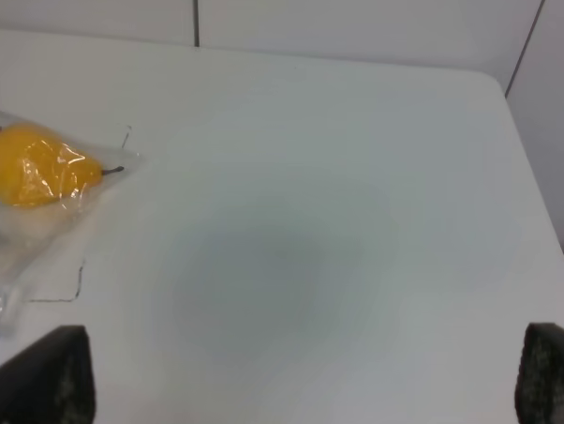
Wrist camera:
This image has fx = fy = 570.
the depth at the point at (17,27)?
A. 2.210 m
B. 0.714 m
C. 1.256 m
B. 0.714 m
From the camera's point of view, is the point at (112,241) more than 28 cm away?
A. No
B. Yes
B. Yes
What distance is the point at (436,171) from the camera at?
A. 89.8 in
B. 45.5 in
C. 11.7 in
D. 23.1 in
D. 23.1 in
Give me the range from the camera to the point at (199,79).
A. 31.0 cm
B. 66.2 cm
B. 66.2 cm
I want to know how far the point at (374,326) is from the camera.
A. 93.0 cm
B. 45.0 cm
B. 45.0 cm
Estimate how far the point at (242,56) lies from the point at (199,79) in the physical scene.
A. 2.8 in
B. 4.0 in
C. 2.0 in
A. 2.8 in
